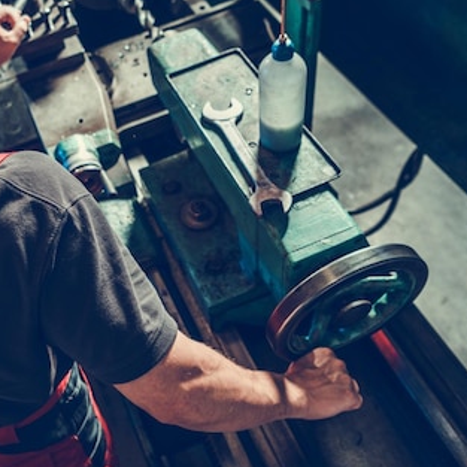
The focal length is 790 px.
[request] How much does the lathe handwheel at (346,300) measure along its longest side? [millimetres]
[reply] Estimated 234 millimetres.
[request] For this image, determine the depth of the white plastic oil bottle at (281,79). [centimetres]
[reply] Its depth is about 104.1 centimetres.
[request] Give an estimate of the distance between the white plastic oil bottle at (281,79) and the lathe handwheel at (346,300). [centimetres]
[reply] About 31.5 centimetres apart.
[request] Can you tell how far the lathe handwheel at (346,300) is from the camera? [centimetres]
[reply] Close to 108.5 centimetres.
